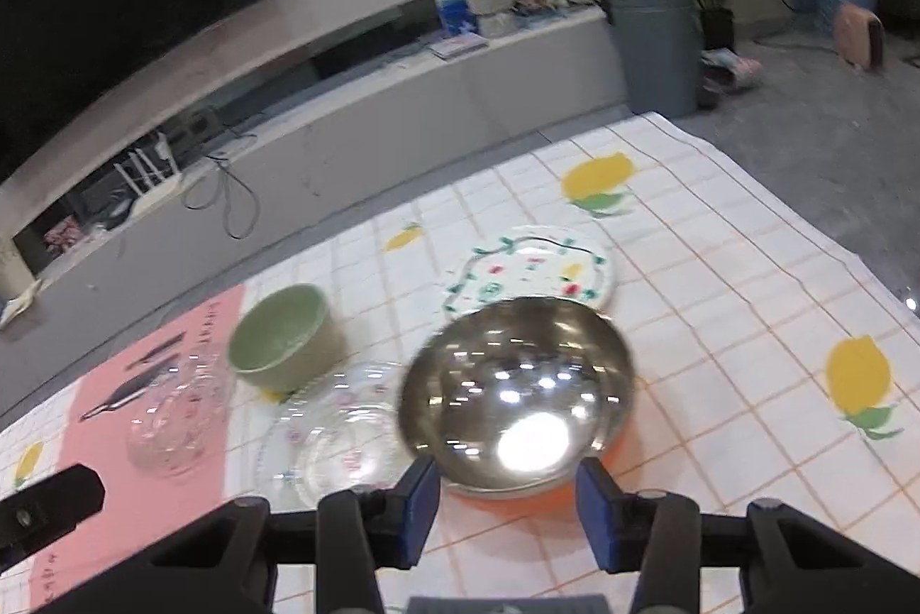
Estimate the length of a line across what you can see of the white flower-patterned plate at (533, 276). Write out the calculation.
Actual size ≈ 13.0 cm
Edges: (455, 275), (612, 264)
Size in pixels = √((612 - 455)² + (275 - 264)²) = 157 px
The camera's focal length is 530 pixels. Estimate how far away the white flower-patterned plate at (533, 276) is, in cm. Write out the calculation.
Depth = focal length × actual size / size in pixels = 530 × 13.0 / 157 = 43.9 cm
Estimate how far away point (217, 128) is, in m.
1.407
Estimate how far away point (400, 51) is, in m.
1.509
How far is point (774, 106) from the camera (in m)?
1.341
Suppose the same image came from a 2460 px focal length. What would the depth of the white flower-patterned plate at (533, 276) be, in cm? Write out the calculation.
Depth = focal length × actual size / size in pixels = 2460 × 13.0 / 157 = 203.7 cm
